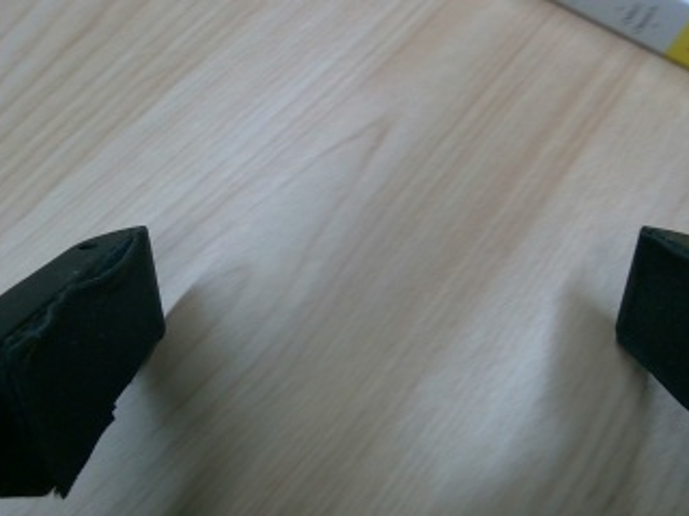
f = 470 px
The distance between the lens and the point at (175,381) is 9 cm.
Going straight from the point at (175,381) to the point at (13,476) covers 4 cm.
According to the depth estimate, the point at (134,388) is 9 cm from the camera.
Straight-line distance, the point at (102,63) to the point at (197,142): 4 cm.
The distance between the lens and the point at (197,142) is 11 cm.
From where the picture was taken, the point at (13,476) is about 6 cm away.
